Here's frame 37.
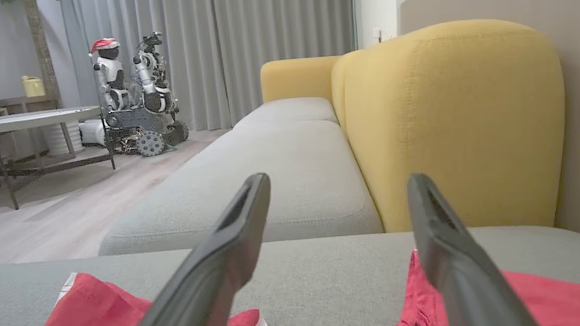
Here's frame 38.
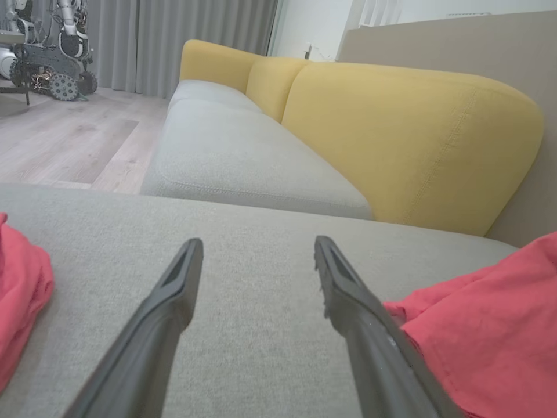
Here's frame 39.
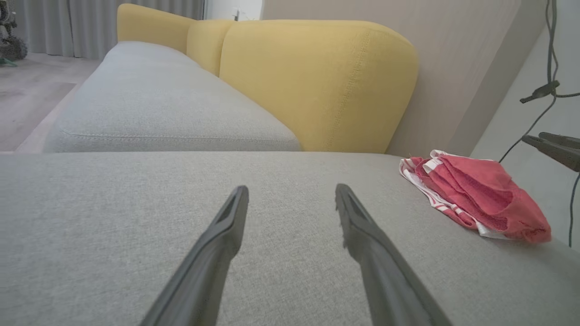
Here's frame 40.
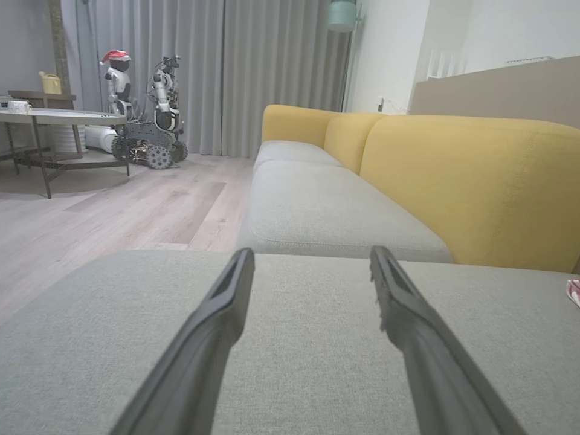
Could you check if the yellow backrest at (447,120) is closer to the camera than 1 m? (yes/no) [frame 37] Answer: Yes
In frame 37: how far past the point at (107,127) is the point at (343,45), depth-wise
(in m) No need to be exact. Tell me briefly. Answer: I'd say 0.5 m.
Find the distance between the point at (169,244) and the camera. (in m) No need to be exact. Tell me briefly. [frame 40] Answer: The point at (169,244) sits about 1.3 m away.
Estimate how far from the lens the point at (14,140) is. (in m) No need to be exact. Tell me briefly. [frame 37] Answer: The depth is 2.8 m.
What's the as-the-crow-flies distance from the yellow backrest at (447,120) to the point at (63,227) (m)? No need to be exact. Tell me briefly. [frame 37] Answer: Approximately 1.7 m.
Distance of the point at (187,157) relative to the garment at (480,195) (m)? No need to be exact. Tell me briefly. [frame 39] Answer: 0.4 m
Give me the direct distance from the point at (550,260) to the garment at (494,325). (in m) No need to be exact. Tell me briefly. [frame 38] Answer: Straight line: 0.1 m.
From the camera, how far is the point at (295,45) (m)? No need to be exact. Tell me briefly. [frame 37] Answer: Roughly 3.6 m from the viewpoint.
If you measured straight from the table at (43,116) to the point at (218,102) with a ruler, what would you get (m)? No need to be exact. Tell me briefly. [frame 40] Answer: 2.1 m or so.
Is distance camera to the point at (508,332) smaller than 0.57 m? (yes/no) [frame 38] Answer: Yes
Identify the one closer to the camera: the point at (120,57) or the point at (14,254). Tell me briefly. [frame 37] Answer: It's the point at (14,254).
